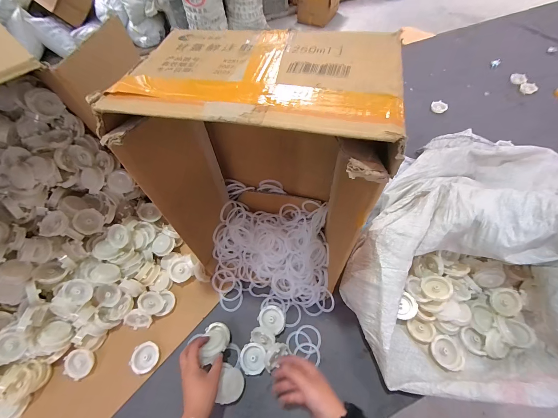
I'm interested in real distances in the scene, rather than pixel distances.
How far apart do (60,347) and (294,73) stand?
709 mm

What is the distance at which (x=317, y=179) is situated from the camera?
0.52 m

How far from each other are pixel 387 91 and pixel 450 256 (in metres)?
0.54

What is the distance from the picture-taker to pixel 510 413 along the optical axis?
3.290ft

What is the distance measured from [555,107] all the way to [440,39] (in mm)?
618

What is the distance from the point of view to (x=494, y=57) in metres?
1.14

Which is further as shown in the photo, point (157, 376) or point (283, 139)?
point (157, 376)

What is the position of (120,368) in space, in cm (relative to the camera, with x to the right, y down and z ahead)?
(-34.7, 35.0, 52.9)

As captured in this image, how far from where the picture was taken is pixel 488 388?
0.43 meters

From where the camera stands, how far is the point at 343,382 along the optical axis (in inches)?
20.08

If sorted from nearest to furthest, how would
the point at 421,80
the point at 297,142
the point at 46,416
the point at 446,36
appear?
the point at 297,142, the point at 46,416, the point at 421,80, the point at 446,36

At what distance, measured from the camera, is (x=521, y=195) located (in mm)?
483

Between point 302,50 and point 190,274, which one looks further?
point 190,274

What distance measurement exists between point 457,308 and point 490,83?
1.09m

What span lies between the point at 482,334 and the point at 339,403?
38.0 cm

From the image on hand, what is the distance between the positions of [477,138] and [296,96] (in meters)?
0.80

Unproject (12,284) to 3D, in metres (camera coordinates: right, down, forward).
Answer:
(-0.567, 0.160, 0.513)

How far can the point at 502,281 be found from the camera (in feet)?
1.83

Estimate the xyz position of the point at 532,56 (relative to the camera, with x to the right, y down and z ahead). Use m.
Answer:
(1.218, -0.735, 1.161)

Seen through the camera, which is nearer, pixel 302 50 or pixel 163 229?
pixel 302 50

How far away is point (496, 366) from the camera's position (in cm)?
49.7

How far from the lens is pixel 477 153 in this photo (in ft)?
2.20

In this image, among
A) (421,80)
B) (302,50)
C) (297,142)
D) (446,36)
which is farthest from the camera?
(446,36)
